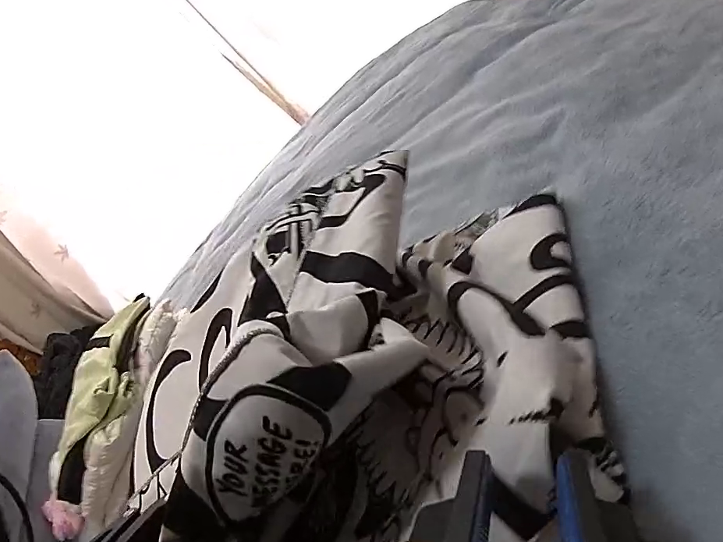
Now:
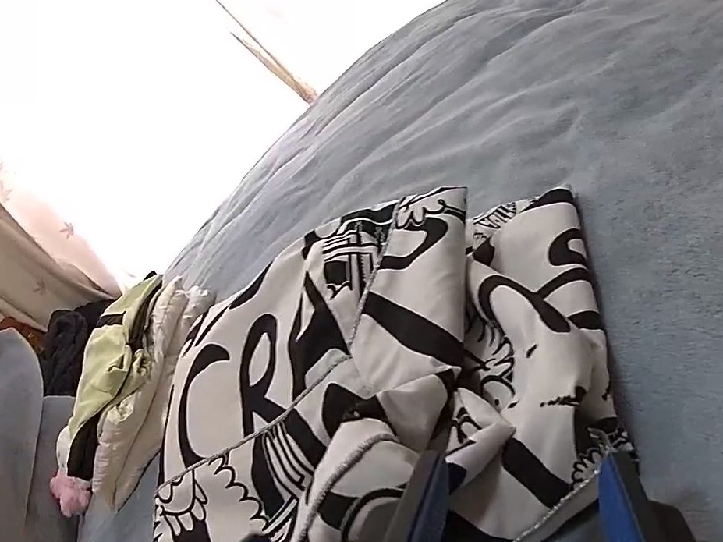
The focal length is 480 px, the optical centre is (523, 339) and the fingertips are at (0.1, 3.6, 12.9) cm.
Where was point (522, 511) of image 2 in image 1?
out of view
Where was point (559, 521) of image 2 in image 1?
out of view
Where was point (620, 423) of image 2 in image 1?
[610, 443]
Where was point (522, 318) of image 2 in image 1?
[491, 323]
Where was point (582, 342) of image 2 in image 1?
[560, 350]
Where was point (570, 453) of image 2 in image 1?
[544, 476]
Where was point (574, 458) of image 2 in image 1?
[550, 484]
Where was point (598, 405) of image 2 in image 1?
[582, 422]
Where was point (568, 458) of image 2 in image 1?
[543, 482]
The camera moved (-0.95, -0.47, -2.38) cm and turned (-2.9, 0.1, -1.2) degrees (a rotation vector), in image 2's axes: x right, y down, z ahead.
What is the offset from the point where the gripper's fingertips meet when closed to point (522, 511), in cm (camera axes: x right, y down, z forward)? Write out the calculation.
Match in image 1: out of view, so can't triangulate
Depth ≈ 16.4 cm
Right of the camera ≈ 0.0 cm
Down from the camera ≈ 6.2 cm
Offset = (right, down, depth) − fingertips = (0.0, 6.2, 16.4) − (0.1, 3.6, 12.9) = (-0.1, 2.6, 3.5) cm
Between the fingers? no
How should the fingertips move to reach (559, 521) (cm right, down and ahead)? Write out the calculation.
Match in image 1: out of view, so can't triangulate
Depth ≈ 16.5 cm
Right of the camera ≈ 1.3 cm
Down from the camera ≈ 6.6 cm
Offset = (right, down, depth) − fingertips = (1.3, 6.6, 16.5) − (0.1, 3.6, 12.9) = (1.2, 3.0, 3.6) cm
Between the fingers? no
